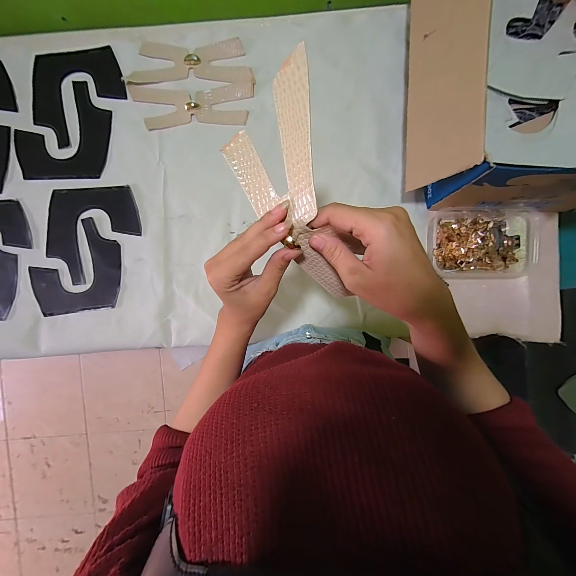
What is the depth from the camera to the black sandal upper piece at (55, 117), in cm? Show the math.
Edge pixels: (88, 49), (53, 179)
Physical size across the view ≈ 25.7 cm
Size in the image = √((88 - 53)² + (179 - 49)²) = 135 px
Focal length ≈ 250 px
Distance from the camera = focal length · physical size / size in the image = 250 · 25.7 / 135 = 47.6 cm
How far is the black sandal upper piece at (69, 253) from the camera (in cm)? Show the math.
Edge pixels: (104, 187), (64, 314)
Physical size across the view ≈ 26.0 cm
Size in the image = √((104 - 64)² + (314 - 187)²) = 133 px
Distance from the camera = focal length · physical size / size in the image = 250 · 26.0 / 133 = 48.9 cm
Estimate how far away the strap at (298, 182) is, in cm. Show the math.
Edge pixels: (297, 44), (344, 296)
Physical size across the view ≈ 21.7 cm
Size in the image = √((344 - 297)² + (296 - 44)²) = 256 px
Distance from the camera = focal length · physical size / size in the image = 250 · 21.7 / 256 = 21.2 cm
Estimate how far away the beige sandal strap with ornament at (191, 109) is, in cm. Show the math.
Edge pixels: (131, 98), (253, 95)
Physical size across the view ≈ 23.2 cm
Size in the image = √((253 - 131)² + (98 - 95)²) = 122 px
Distance from the camera = focal length · physical size / size in the image = 250 · 23.2 / 122 = 47.5 cm
